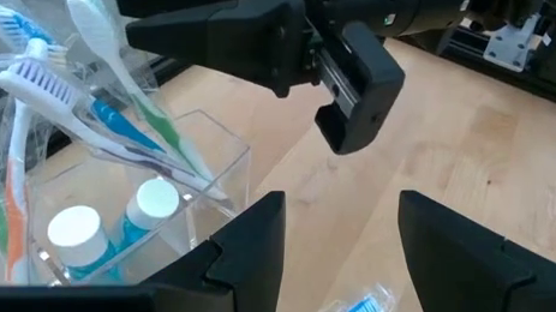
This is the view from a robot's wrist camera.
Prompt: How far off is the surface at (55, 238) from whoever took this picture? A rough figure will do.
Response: Around 0.19 metres.

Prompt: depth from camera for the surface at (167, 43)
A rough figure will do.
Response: The surface at (167, 43) sits about 0.18 metres away.

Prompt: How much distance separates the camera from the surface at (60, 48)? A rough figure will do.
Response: 0.17 metres from the camera.

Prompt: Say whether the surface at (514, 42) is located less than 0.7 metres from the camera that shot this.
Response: yes

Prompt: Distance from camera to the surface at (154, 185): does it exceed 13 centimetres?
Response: yes

